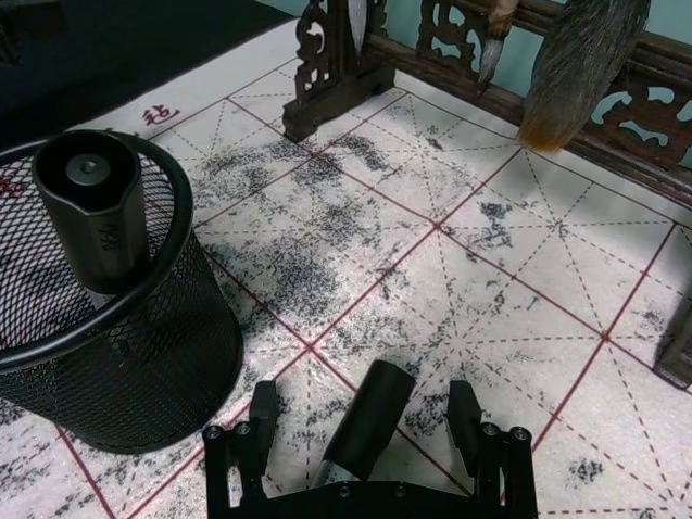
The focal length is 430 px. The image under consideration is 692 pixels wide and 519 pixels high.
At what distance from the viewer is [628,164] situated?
191 millimetres

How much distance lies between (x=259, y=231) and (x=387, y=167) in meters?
0.093

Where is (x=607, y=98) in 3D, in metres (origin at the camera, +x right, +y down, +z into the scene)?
(0.118, -0.073, 0.191)

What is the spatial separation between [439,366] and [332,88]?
195mm

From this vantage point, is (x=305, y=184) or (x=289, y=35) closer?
(x=305, y=184)

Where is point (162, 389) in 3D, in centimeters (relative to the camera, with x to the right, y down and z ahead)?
(-6.4, 4.5, 14.7)

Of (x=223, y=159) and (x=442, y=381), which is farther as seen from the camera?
(x=223, y=159)

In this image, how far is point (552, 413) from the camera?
182mm

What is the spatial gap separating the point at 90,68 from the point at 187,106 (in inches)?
4.34

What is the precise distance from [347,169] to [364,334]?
0.382ft

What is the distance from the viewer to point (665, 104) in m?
0.172

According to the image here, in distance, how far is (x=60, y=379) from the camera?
117 millimetres

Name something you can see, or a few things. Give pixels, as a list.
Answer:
- water-based marker (366,434)

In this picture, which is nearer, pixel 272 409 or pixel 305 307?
pixel 272 409

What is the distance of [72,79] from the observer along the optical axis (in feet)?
1.124

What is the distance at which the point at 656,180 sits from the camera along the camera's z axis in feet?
0.615

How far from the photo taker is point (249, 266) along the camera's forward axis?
0.228m

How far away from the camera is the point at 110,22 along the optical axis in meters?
0.402
